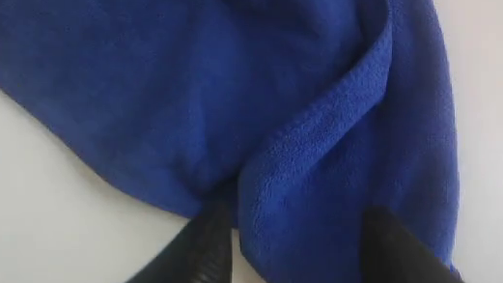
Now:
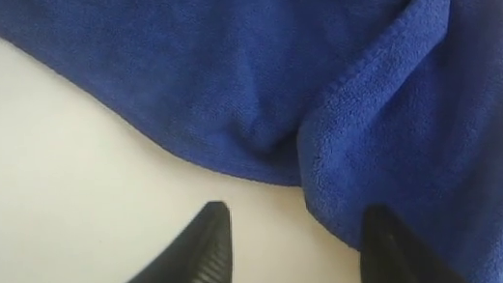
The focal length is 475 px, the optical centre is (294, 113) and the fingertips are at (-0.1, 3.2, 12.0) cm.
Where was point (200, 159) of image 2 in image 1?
[141, 193]
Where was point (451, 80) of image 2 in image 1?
[384, 139]
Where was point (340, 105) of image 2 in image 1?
[283, 152]
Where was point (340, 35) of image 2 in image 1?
[289, 87]
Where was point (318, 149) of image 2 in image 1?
[257, 192]
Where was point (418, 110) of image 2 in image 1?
[353, 164]
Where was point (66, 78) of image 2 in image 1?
[12, 99]
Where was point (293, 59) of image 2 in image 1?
[243, 104]
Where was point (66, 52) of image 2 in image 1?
[16, 73]
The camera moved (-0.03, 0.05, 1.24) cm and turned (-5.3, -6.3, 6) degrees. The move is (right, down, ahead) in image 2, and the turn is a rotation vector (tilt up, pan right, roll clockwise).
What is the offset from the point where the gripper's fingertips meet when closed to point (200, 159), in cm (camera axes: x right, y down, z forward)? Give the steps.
Match in image 1: (141, 193)
Lens distortion: small
Without the rotation = (141, 193) rotated by (5.3, 6.3, -6) degrees = (205, 159)
Parallax in x = 205 - 200 = 5 px, too small to triangulate
Depth by eye ≈ 23.5 cm
Right of the camera = (x - centre x) × depth / focal length = (200 - 294) × 23.5 / 475 = -4.7 cm
Down from the camera = (y - centre y) × depth / focal length = (159 - 113) × 23.5 / 475 = 2.3 cm
From the fingertips = (right, down, depth) - fingertips = (-4.7, 2.3, 23.5) - (-0.1, 3.2, 12.0) = (-4.6, -0.9, 11.5) cm
Between the fingers? no
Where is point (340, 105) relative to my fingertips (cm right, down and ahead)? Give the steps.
Match in image 1: (283, 152)
Lens distortion: small
Without the rotation = (283, 152) rotated by (5.3, 6.3, -6) degrees = (337, 106)
Parallax in x = 337 - 340 = -3 px, too small to triangulate
Depth by eye ≈ 20.8 cm
Right of the camera = (x - centre x) × depth / focal length = (340 - 294) × 20.8 / 475 = 2.0 cm
Down from the camera = (y - centre y) × depth / focal length = (105 - 113) × 20.8 / 475 = -0.4 cm
From the fingertips = (right, down, depth) - fingertips = (2.0, -0.4, 20.8) - (-0.1, 3.2, 12.0) = (2.1, -3.6, 8.8) cm
Between the fingers? no
